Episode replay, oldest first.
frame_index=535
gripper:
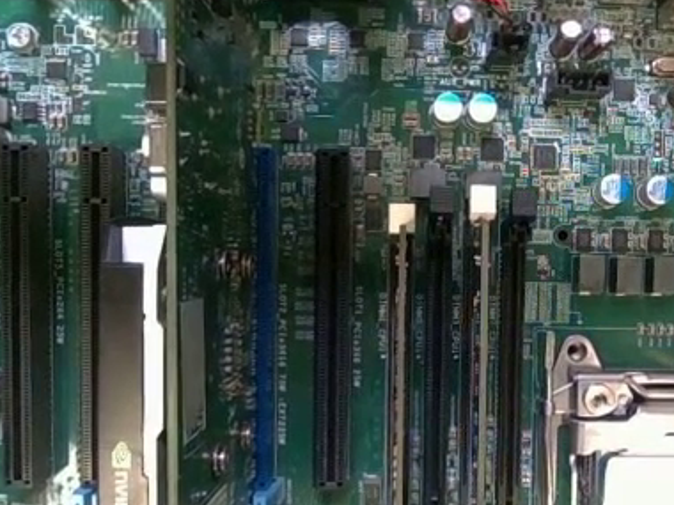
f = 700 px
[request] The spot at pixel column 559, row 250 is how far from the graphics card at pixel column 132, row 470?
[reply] about 123 mm
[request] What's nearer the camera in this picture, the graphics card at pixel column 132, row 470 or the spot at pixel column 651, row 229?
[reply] the graphics card at pixel column 132, row 470
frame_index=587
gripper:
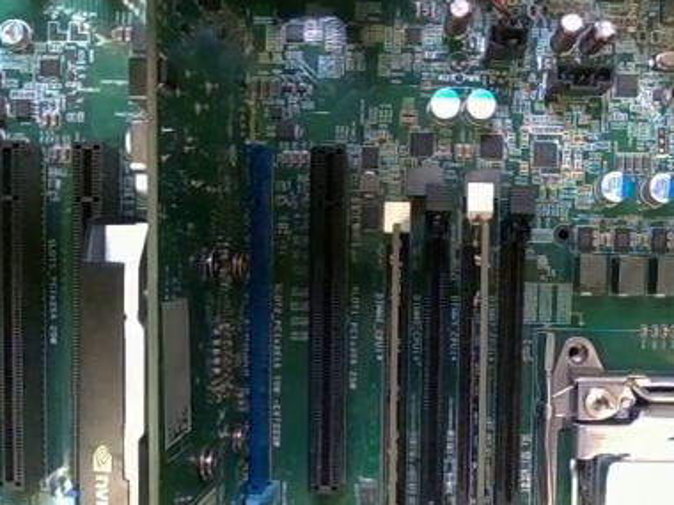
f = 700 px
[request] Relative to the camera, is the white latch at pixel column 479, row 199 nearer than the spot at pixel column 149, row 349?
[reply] nope
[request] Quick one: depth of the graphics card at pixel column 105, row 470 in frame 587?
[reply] about 122 mm
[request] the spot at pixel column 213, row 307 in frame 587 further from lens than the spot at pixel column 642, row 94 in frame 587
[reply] nope
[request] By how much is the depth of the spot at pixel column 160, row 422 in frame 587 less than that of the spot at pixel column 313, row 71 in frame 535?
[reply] 75 mm
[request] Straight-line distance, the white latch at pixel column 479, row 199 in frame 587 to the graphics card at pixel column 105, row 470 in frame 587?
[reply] about 101 mm
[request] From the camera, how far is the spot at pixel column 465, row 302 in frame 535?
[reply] about 187 mm
